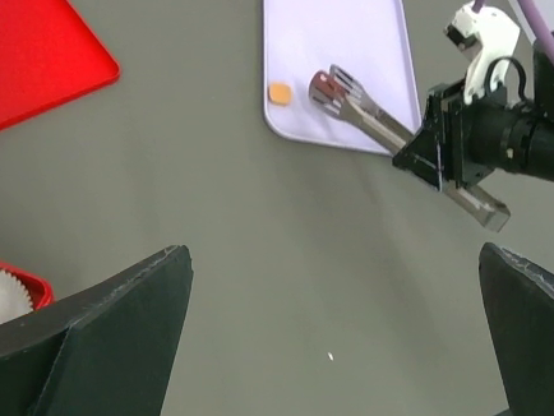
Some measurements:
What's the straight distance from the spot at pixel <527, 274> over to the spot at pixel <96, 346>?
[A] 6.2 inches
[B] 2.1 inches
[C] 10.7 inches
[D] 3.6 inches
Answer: D
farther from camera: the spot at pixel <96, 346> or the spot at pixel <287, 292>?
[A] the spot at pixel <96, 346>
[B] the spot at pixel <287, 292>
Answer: B
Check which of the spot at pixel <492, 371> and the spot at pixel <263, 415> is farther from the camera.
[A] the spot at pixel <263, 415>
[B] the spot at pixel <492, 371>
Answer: B
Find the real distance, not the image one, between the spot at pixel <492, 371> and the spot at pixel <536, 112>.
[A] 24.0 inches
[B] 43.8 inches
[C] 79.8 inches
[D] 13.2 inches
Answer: D
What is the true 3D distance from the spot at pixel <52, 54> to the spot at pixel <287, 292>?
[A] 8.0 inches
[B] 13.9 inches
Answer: B
